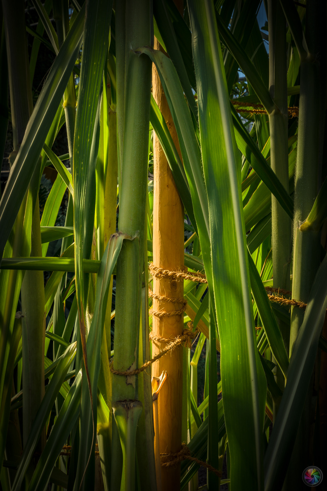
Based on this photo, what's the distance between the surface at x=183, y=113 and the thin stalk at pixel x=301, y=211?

About 22.0 centimeters.

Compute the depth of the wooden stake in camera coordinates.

About 57.7 centimeters.

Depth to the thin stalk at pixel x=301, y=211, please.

About 47.7 centimeters.

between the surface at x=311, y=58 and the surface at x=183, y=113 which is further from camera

The surface at x=311, y=58.

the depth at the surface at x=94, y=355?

About 36.1 centimeters.

